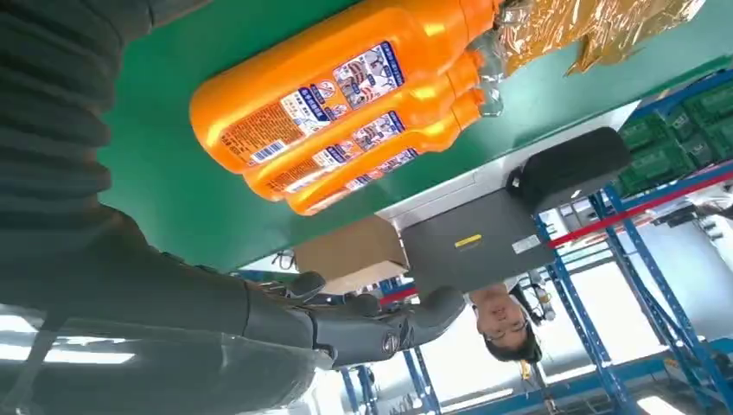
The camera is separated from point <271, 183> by 40 centimetres.
